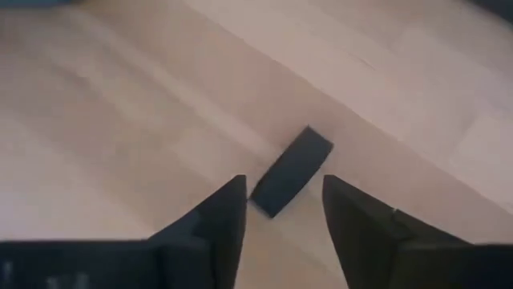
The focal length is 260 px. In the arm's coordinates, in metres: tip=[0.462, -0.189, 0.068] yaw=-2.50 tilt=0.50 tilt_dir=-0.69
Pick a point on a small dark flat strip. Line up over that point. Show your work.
Small dark flat strip: pixel (290, 170)
Going straight down, the gripper lands at: (283, 184)
Gap right in the image ≈ 0.004 m
Gap up in the image ≈ 0.009 m
Image right, in the arm's axes = (cos(yaw), sin(yaw)) = (cos(-2.50), sin(-2.50)) = (-0.801, -0.598)
Image up, in the arm's axes = (-sin(yaw), cos(yaw)) = (0.598, -0.801)
Move = gap right · image right + gap up · image up = 0.004 · (-0.801, -0.598) + 0.009 · (0.598, -0.801) = (0.002, -0.010) m
Goal = tip + move = (0.462, -0.189) + (0.002, -0.010) = (0.464, -0.199) m
Length of the move = √(0.002² + (-0.010)²) = 0.010 m
Lined up already (within 0.02 m)? 0.010 < 0.02, so yes
